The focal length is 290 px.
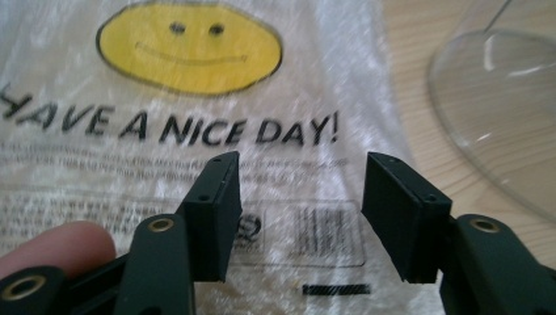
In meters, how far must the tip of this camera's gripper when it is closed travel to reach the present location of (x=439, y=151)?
0.091

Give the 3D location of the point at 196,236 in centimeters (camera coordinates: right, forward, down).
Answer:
(-2.1, 7.3, 2.0)

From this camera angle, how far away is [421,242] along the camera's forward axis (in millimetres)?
73

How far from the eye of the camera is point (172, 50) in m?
0.178

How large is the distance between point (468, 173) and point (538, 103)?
0.273 feet

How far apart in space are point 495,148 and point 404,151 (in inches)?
2.10

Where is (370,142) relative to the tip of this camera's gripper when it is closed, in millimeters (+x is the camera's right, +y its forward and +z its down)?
(41, 42, -16)

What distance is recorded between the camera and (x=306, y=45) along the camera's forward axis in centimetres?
19.1

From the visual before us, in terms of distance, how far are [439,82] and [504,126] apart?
4.5cm

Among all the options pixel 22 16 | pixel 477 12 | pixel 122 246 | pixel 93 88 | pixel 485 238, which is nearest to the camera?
pixel 485 238

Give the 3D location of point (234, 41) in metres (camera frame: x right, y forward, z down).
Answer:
(-0.029, 0.187, -0.076)

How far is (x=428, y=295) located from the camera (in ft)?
0.340

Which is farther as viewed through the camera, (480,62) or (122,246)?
(480,62)

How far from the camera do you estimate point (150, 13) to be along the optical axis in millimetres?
192

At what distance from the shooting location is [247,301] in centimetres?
11.1

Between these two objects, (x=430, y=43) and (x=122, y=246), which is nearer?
(x=122, y=246)

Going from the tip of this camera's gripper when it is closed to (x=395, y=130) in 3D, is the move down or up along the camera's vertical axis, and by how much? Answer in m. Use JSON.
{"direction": "up", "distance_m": 0.023}

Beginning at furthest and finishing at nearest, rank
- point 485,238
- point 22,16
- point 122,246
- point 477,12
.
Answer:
point 477,12 → point 22,16 → point 122,246 → point 485,238

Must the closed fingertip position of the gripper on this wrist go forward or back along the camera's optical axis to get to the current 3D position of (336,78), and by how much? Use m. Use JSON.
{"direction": "forward", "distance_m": 0.064}

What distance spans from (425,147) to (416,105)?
1.18 inches

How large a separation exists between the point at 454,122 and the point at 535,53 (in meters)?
0.108

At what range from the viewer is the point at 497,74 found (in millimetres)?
190

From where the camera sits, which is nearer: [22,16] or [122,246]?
[122,246]

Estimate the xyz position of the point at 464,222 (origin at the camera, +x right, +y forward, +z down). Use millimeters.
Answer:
(44, 67, 15)

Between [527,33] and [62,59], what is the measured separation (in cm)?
32.7

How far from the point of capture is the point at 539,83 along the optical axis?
18.9 centimetres

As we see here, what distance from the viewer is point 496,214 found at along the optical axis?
0.452 feet
